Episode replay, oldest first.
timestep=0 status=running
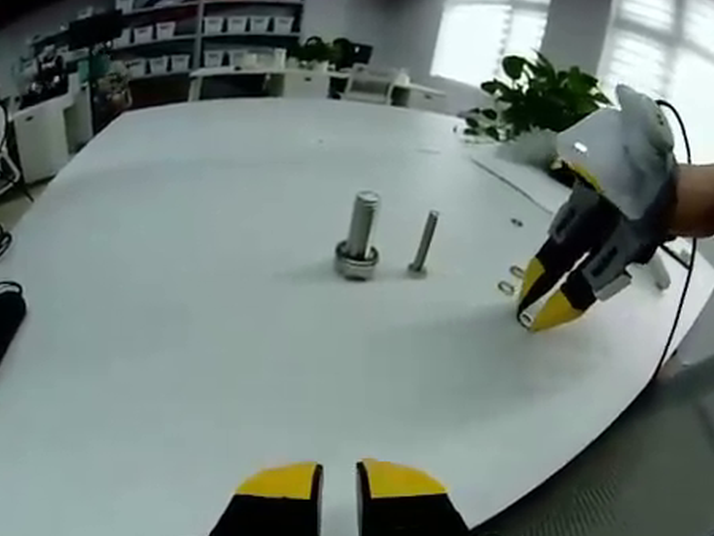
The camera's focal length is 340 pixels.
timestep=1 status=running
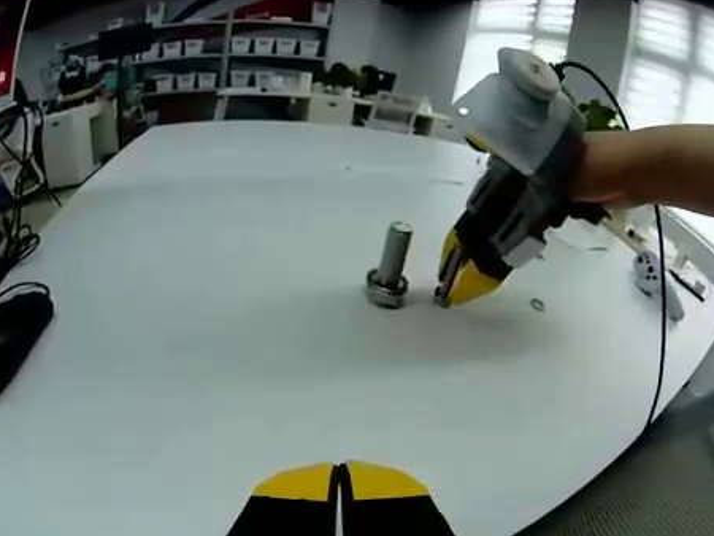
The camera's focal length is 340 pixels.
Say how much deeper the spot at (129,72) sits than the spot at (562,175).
2666 mm

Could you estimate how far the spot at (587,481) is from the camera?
158 mm

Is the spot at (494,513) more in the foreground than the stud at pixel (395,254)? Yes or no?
yes

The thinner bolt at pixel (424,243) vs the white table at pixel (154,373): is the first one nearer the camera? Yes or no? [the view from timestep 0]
no

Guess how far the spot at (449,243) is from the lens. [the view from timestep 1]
296 mm

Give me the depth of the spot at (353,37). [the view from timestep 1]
4825 mm

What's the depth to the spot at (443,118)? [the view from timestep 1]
3428 mm

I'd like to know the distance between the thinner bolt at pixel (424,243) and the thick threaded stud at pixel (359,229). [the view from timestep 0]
59 mm

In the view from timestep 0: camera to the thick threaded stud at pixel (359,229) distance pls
257 mm

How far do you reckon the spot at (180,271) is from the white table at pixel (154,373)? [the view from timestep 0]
102 mm

